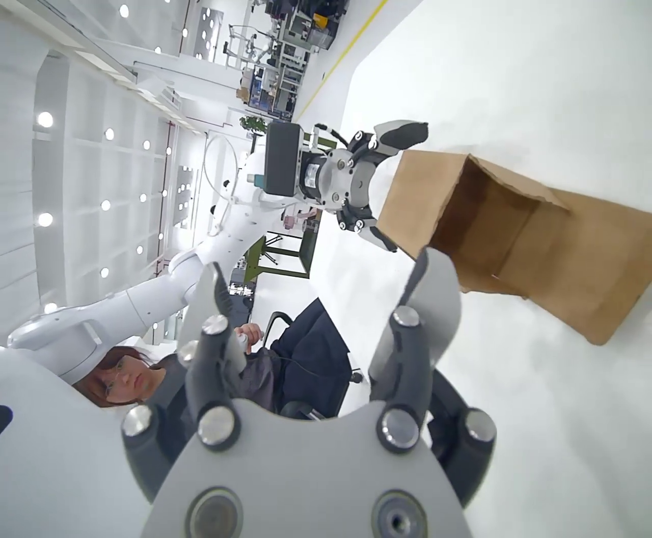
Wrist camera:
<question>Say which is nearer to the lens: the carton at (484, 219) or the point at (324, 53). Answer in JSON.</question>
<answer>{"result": "carton at (484, 219)"}</answer>
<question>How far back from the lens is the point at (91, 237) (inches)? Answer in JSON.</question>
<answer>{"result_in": 181.8}</answer>
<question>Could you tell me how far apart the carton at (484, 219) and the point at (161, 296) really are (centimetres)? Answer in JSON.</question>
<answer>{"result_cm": 51.4}</answer>
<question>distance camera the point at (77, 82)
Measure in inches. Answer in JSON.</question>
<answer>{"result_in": 147.9}</answer>
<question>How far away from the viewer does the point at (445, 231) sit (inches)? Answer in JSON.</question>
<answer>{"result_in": 9.3}</answer>
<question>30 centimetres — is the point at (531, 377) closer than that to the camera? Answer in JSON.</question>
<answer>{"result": true}</answer>
